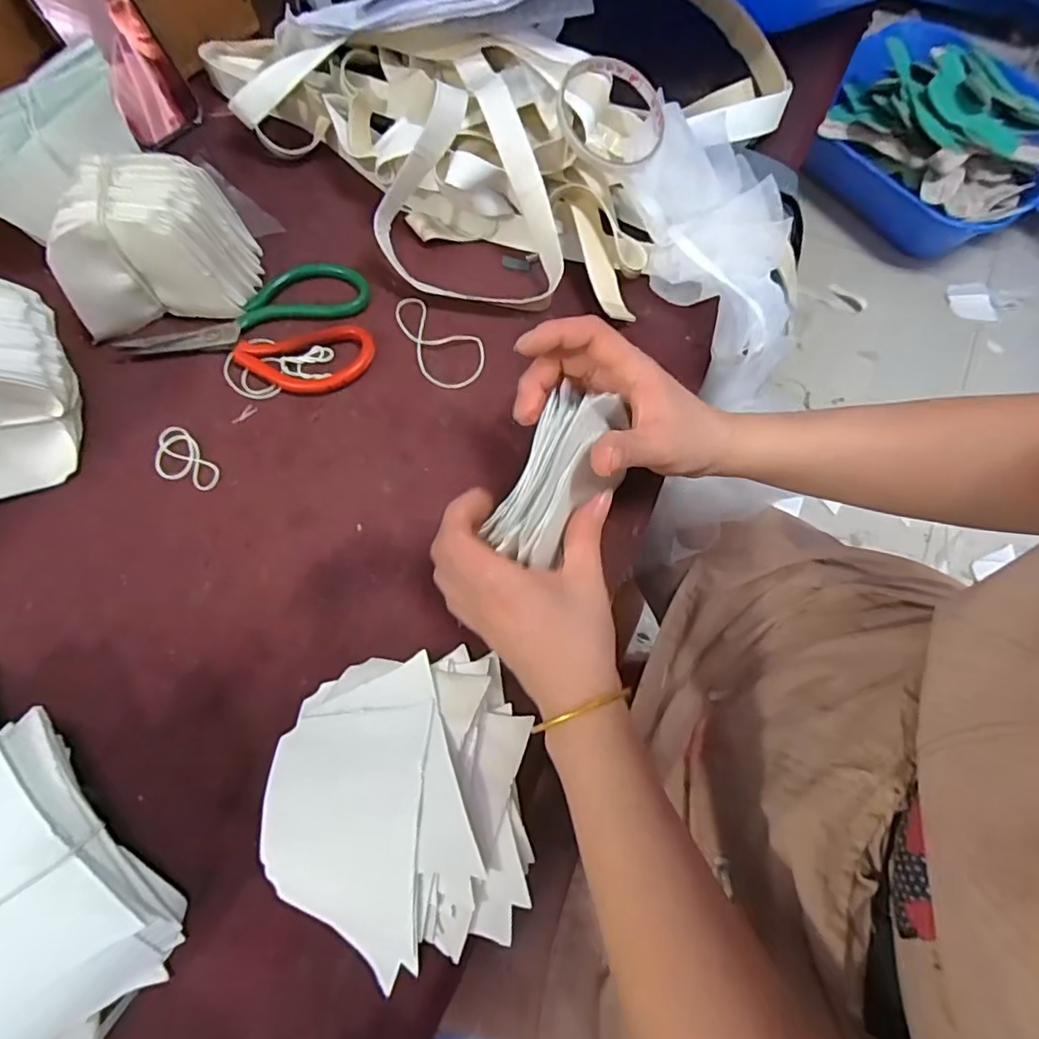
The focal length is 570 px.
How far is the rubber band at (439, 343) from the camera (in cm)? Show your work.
Opposite edges: (394, 310), (483, 369)
Physical span ~ 8.3 cm
Apparent span = sqrt((483 - 394)**2 + (369 - 310)**2) = 107 px
Depth = focal length * physical span / apparent span = 570 * 8.3 / 107 = 44.2 cm
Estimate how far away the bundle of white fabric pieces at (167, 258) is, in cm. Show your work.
Opposite edges: (45, 253), (263, 253)
Physical span ~ 15.9 cm
Apparent span = 263 - 45 = 218 px
Depth = focal length * physical span / apparent span = 570 * 15.9 / 218 = 41.6 cm
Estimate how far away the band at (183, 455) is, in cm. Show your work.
Opposite edges: (154, 452), (221, 474)
Physical span ~ 4.9 cm
Apparent span = sqrt((221 - 154)**2 + (474 - 452)**2) = 71 px
Depth = focal length * physical span / apparent span = 570 * 4.9 / 71 = 39.3 cm
